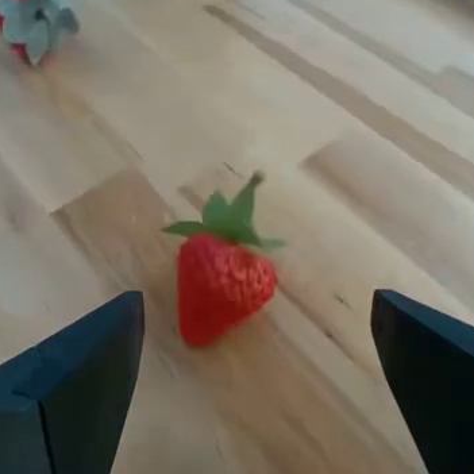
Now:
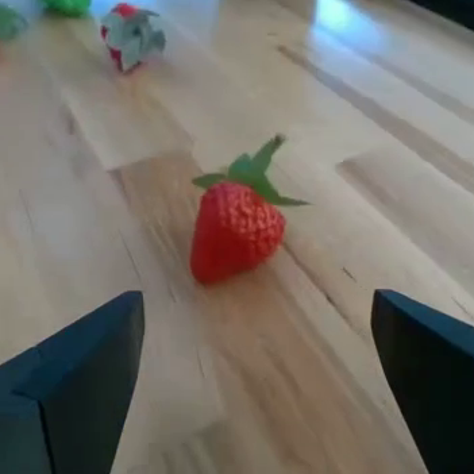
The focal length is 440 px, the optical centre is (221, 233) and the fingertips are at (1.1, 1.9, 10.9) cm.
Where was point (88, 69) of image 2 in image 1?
out of view
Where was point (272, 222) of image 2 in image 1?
[266, 279]
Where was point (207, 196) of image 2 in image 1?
[187, 255]
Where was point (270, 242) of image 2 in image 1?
[267, 298]
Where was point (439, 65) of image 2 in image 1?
[381, 12]
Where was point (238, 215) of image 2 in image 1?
[231, 282]
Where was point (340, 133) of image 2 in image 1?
[297, 120]
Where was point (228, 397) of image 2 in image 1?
[249, 468]
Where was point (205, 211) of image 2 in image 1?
[190, 276]
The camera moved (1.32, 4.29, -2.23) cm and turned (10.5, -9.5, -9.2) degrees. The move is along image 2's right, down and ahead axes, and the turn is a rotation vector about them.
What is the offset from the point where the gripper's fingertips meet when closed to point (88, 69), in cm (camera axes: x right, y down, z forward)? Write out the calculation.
Same point in image 1: out of view, so can't triangulate
Estimated depth ≈ 25.4 cm
Right of the camera ≈ -7.8 cm
Down from the camera ≈ -9.6 cm
Offset = (right, down, depth) - fingertips = (-7.8, -9.6, 25.4) - (1.1, 1.9, 10.9) = (-8.9, -11.5, 14.5) cm
Between the fingers? no
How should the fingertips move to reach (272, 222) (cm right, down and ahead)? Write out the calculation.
Same point in image 1: (266, 279)
Lens distortion: small
With the camera's turn undone = (266, 279) rotated by (-10.5, 9.5, 9.2) degrees = (329, 379)
Shift in y = 379 - 222 = 157 px
Pixels from centre = 379 - 233 = 146 px
Depth = (focal length * move down - pixels from centre * move ahead) / shift = (440 * 4.29 - 146 * (-2.23)) / 157 = (1887.6 - (-325.58)) / 157 = 2213.18 / 157 = 14.1 cm
Right of the camera = (x - centre x) * depth / focal length = (272 - 221) * 14.1 / 440 = 1.6 cm
Down from the camera = (y - centre y) * depth / focal length = (222 - 233) * 14.1 / 440 = -0.4 cm
Offset = (right, down, depth) - fingertips = (1.6, -0.4, 14.1) - (1.1, 1.9, 10.9) = (0.5, -2.3, 3.2) cm
Between the fingers? no
